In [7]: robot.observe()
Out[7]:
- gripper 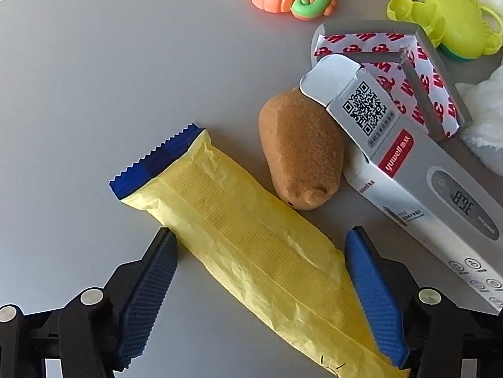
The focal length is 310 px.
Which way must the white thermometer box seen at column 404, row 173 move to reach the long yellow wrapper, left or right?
left
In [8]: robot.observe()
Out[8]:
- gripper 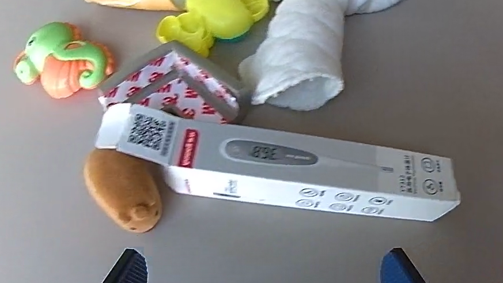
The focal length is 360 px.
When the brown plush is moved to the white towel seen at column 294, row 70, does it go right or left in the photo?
right
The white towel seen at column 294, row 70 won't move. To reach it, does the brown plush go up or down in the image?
up
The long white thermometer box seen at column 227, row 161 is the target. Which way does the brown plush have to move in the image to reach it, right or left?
right
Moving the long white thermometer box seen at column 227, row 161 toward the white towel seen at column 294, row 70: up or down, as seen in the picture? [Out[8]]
up
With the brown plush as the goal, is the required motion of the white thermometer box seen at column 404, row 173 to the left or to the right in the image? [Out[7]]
left
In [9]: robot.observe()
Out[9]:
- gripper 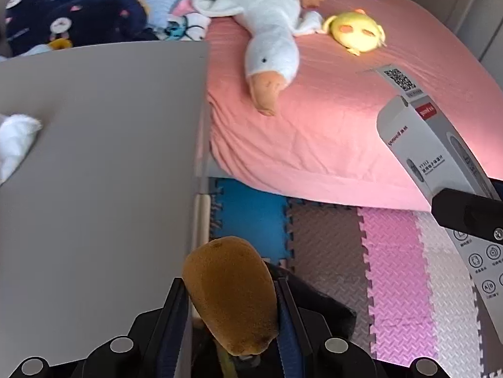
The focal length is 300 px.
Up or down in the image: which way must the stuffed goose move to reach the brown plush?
down
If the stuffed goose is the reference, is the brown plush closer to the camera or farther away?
closer
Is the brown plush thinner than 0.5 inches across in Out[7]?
No.
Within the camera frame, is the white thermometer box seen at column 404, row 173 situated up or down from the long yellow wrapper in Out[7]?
up
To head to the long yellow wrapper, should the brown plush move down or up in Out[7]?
down
